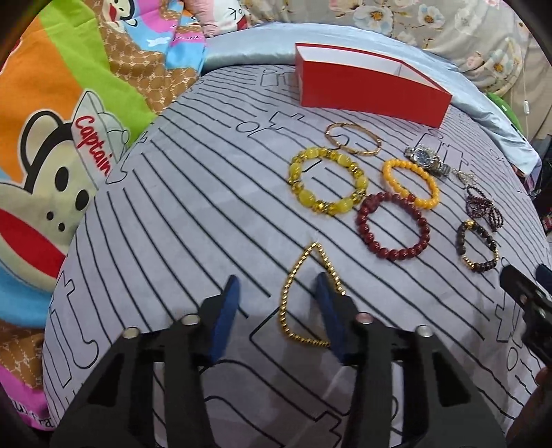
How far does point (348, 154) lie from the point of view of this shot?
19.0 centimetres
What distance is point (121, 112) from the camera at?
20.0 centimetres
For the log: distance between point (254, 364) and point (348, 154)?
19.1 centimetres
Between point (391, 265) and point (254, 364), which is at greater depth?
Point (391, 265)
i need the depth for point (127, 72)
23.8 centimetres
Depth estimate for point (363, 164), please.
18.3 centimetres
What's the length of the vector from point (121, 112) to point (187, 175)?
16.8 centimetres
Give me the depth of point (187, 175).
17.6 centimetres
